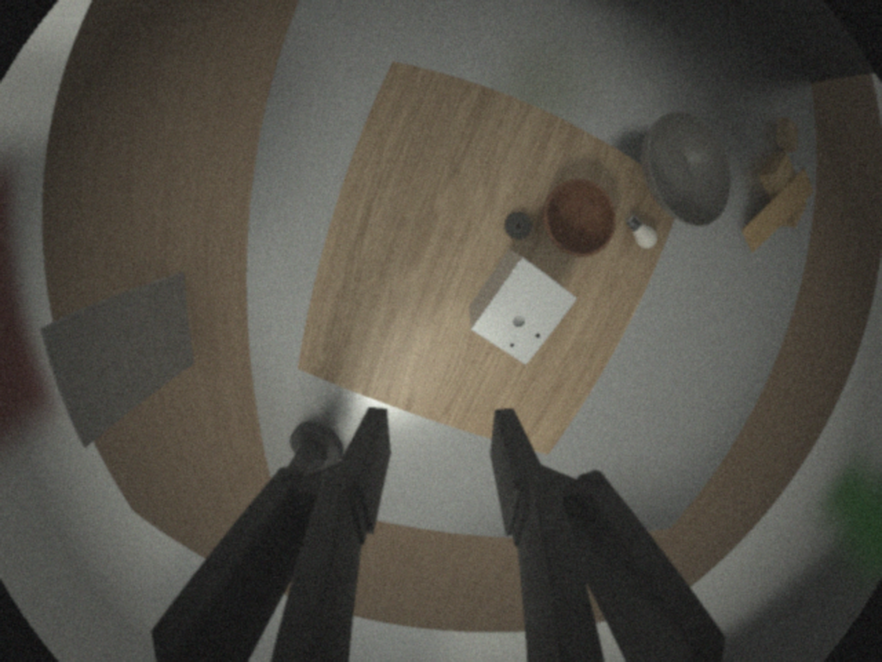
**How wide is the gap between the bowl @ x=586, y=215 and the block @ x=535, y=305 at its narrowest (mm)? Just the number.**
31

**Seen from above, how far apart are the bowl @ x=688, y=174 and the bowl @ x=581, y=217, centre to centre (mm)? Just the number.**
165

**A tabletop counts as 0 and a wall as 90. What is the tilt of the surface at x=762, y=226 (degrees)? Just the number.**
19

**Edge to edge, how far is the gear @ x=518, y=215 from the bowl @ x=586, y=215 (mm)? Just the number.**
14

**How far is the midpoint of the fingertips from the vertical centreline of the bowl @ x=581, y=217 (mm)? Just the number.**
159

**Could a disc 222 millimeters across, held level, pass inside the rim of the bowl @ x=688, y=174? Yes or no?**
No.

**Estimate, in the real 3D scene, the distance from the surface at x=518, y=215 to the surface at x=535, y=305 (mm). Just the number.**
109

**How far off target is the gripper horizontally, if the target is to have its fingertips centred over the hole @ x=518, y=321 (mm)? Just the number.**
66

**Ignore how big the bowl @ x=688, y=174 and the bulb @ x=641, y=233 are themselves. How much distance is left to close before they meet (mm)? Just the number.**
27

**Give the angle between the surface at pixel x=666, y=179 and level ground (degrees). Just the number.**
0

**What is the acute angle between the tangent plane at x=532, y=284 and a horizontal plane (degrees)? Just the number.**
0

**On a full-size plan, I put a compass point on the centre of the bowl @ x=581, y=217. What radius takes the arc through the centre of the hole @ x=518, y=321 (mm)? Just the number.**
124

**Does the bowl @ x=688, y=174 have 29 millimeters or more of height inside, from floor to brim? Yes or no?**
Yes.

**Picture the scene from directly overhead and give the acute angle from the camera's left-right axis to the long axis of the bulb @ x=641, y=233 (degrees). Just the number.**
37

